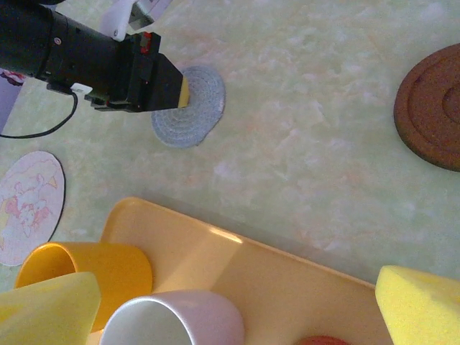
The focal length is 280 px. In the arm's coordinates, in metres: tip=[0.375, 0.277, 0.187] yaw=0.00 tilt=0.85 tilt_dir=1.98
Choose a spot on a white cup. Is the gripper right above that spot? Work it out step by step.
White cup: at (187, 316)
Going straight down, the gripper lands at: (318, 272)
Offset right in the picture ≈ -0.067 m
Offset up in the picture ≈ -0.023 m
Picture right, in the arm's axes = (cos(yaw), sin(yaw)) = (cos(0.00), sin(0.00)) = (1.000, 0.000)
Picture up, in the arm's axes = (-sin(yaw), cos(yaw)) = (0.000, 1.000)
Move = offset right × picture right + offset up × picture up = -0.067 × (1.000, 0.000) + (-0.023) × (0.000, 1.000) = (-0.067, -0.023) m
New position = tip + move = (0.375, 0.277) + (-0.067, -0.023) = (0.308, 0.254) m
Distance to move = √((-0.067)² + (-0.023)²) = 0.071 m
Lined up (within 0.02 m)? 0.071 ≥ 0.02, so no
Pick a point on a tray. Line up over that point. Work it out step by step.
Tray: at (290, 298)
Going straight down, the gripper lands at: (318, 272)
Offset right in the picture ≈ -0.027 m
Offset up in the picture ≈ -0.021 m
Picture right, in the arm's axes = (cos(yaw), sin(yaw)) = (cos(0.00), sin(0.00)) = (1.000, 0.000)
Picture up, in the arm's axes = (-sin(yaw), cos(yaw)) = (0.000, 1.000)
Move = offset right × picture right + offset up × picture up = -0.027 × (1.000, 0.000) + (-0.021) × (0.000, 1.000) = (-0.027, -0.021) m
New position = tip + move = (0.375, 0.277) + (-0.027, -0.021) = (0.348, 0.256) m
Distance to move = √((-0.027)² + (-0.021)²) = 0.034 m
Already lined up (within 0.02 m)? 0.034 ≥ 0.02, so no
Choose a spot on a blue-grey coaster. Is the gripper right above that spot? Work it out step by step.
Blue-grey coaster: at (181, 129)
Going straight down, the gripper lands at: (318, 272)
Offset right in the picture ≈ -0.140 m
Offset up in the picture ≈ 0.164 m
Picture right, in the arm's axes = (cos(yaw), sin(yaw)) = (cos(0.00), sin(0.00)) = (1.000, 0.000)
Picture up, in the arm's axes = (-sin(yaw), cos(yaw)) = (0.000, 1.000)
Move = offset right × picture right + offset up × picture up = -0.140 × (1.000, 0.000) + 0.164 × (0.000, 1.000) = (-0.140, 0.164) m
New position = tip + move = (0.375, 0.277) + (-0.140, 0.164) = (0.235, 0.441) m
Distance to move = √((-0.140)² + 0.164²) = 0.216 m
Lined up (within 0.02 m)? 0.216 ≥ 0.02, so no
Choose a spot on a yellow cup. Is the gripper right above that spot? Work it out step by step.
Yellow cup: at (120, 267)
Going straight down, the gripper lands at: (318, 272)
Offset right in the picture ≈ -0.169 m
Offset up in the picture ≈ 0.007 m
Picture right, in the arm's axes = (cos(yaw), sin(yaw)) = (cos(0.00), sin(0.00)) = (1.000, 0.000)
Picture up, in the arm's axes = (-sin(yaw), cos(yaw)) = (0.000, 1.000)
Move = offset right × picture right + offset up × picture up = -0.169 × (1.000, 0.000) + 0.007 × (0.000, 1.000) = (-0.169, 0.007) m
New position = tip + move = (0.375, 0.277) + (-0.169, 0.007) = (0.206, 0.284) m
Distance to move = √((-0.169)² + 0.007²) = 0.169 m
Lined up (within 0.02 m)? 0.169 ≥ 0.02, so no
